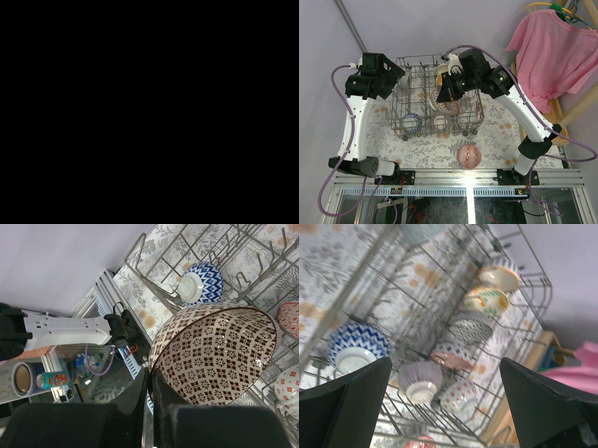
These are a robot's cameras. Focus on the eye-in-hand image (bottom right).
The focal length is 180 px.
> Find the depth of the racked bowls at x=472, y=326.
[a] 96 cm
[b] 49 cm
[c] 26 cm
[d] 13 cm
b
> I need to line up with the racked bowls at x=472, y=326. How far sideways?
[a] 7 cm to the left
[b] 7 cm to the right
b
